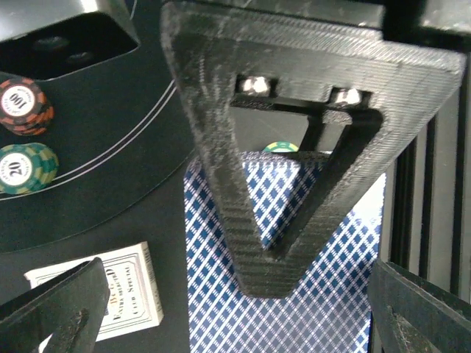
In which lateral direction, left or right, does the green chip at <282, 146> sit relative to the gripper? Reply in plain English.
Should be right.
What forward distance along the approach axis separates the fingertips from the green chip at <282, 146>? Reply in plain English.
Roughly 0.160 meters.
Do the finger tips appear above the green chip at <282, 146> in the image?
No.
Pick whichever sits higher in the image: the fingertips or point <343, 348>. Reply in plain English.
In the image, the fingertips appear higher than point <343, 348>.
